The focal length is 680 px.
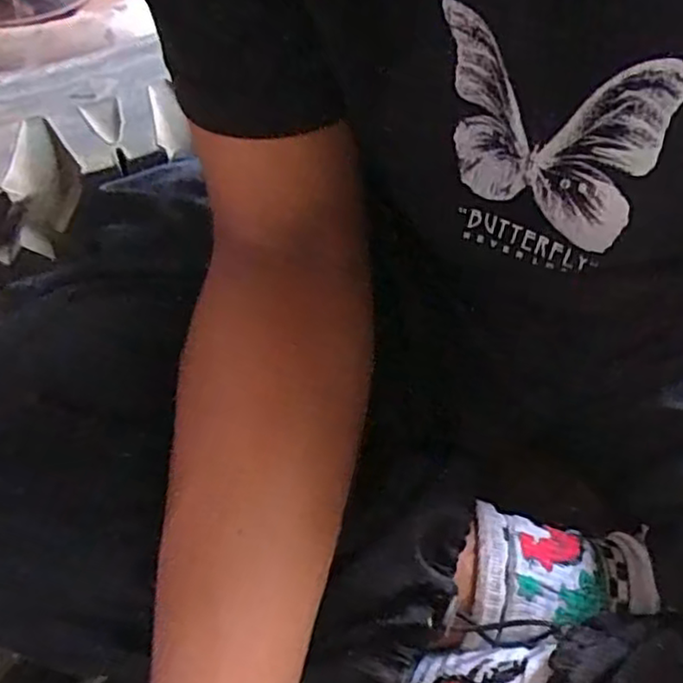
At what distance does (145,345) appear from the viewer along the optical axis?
0.40 meters

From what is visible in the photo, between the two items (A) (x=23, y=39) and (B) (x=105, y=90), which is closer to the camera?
(B) (x=105, y=90)

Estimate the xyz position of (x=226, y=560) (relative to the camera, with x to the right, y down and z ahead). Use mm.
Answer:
(-43, 86, 267)

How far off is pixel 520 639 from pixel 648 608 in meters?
0.08

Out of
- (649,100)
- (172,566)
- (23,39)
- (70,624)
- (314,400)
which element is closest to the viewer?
(649,100)

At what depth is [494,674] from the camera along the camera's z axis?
0.34 meters

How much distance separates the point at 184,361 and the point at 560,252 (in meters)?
0.19

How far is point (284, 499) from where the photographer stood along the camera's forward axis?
0.28 meters

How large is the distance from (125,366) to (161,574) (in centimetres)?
15.0

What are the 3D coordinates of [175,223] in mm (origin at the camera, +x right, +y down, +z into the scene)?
(-97, -70, 417)

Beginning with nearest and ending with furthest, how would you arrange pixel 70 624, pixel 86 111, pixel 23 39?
pixel 70 624
pixel 86 111
pixel 23 39

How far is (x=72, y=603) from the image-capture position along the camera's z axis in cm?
36.2

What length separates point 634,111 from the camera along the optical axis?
25.7 cm

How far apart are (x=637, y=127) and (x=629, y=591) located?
0.27 metres

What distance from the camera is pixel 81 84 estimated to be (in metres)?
0.49

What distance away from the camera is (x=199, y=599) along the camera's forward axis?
26.1cm

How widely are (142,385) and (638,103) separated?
0.981ft

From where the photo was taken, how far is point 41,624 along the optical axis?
0.35m

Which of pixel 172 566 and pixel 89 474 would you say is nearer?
pixel 172 566

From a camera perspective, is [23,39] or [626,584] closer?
[626,584]

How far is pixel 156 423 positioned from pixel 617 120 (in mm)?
297

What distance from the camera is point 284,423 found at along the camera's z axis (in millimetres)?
297

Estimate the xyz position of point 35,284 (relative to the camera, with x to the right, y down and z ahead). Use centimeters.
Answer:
(-17.1, -3.2, 40.0)
